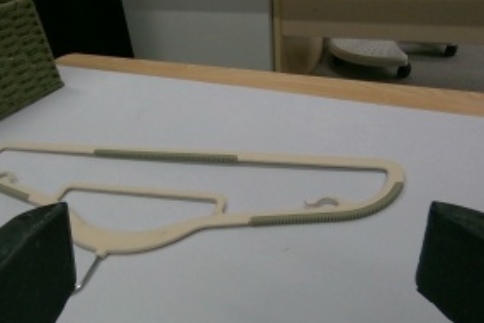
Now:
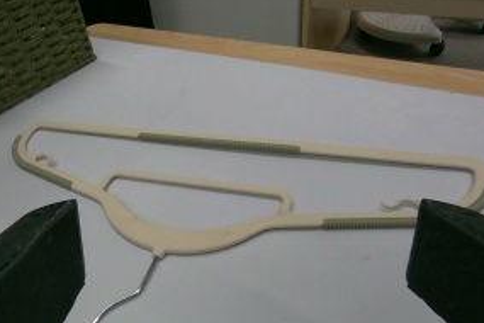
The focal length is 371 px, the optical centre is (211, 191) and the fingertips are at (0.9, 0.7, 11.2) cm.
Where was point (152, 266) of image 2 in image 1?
[95, 264]
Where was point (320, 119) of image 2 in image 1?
[259, 132]
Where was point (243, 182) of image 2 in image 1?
[184, 189]
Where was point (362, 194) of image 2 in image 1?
[288, 195]
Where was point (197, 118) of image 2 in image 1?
[150, 134]
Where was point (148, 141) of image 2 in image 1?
[103, 157]
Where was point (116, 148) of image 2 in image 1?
[73, 164]
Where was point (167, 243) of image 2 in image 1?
[109, 244]
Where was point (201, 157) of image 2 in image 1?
[149, 168]
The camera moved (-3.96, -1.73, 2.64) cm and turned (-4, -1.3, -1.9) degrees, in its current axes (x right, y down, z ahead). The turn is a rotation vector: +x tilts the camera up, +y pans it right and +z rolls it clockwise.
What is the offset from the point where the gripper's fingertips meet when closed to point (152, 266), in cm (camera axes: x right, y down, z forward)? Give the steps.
Match in image 1: (95, 264)
Lens distortion: small
With the camera's turn undone = (95, 264) rotated by (4, 1.3, 1.9) degrees = (103, 233)
Parallax in x = 103 - 152 = -49 px
Pixels from centre = 103 - 211 = -108 px
Depth = (focal length × move right - pixels from centre × move ahead) / parallax = (371 × (-3.96) - (-108) × 2.64) / (-49) = (-1469.16 - (-285.12)) / (-49) = -1184.04 / (-49) = 24.2 cm
Right of the camera = (x - centre x) × depth / focal length = (152 - 211) × 24.2 / 371 = -3.8 cm
Down from the camera = (y - centre y) × depth / focal length = (266 - 191) × 24.2 / 371 = 4.9 cm
From the fingertips = (right, down, depth) - fingertips = (-3.8, 4.9, 24.2) - (0.9, 0.7, 11.2) = (-4.7, 4.2, 13.0) cm
Between the fingers? no
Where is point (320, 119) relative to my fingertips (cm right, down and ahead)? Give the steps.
Match in image 1: (259, 132)
Lens distortion: small
With the camera's turn undone = (259, 132) rotated by (4, 1.3, 1.9) degrees = (271, 107)
Parallax in x = 271 - 320 = -49 px
Pixels from centre = 271 - 211 = 60 px
Depth = (focal length × move right - pixels from centre × move ahead) / parallax = (371 × (-3.96) - 60 × 2.64) / (-49) = (-1469.16 - 158.4) / (-49) = -1627.56 / (-49) = 33.2 cm
Right of the camera = (x - centre x) × depth / focal length = (320 - 211) × 33.2 / 371 = 9.8 cm
Down from the camera = (y - centre y) × depth / focal length = (119 - 191) × 33.2 / 371 = -6.4 cm
From the fingertips = (right, down, depth) - fingertips = (9.8, -6.4, 33.2) - (0.9, 0.7, 11.2) = (8.9, -7.1, 22.0) cm
Between the fingers? no
